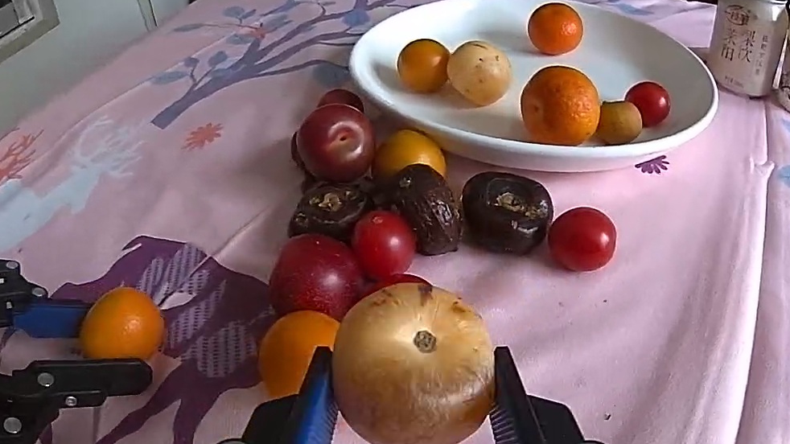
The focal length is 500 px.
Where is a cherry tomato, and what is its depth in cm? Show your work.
Position in the image: (582, 234)
Edges: (582, 207), (582, 271)
Size in pixels = 271 - 207 = 64 px
True size ≈ 2.9 cm
Depth = focal length · true size / size in pixels = 500 · 2.9 / 64 = 22.7 cm
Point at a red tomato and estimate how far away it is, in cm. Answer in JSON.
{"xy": [645, 96], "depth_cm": 28.0}
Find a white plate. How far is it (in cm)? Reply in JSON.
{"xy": [619, 52], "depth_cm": 36.6}
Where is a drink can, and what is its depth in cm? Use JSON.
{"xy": [748, 38], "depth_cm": 30.4}
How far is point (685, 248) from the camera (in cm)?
22.6
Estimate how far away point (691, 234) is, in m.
0.232
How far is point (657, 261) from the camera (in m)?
0.222
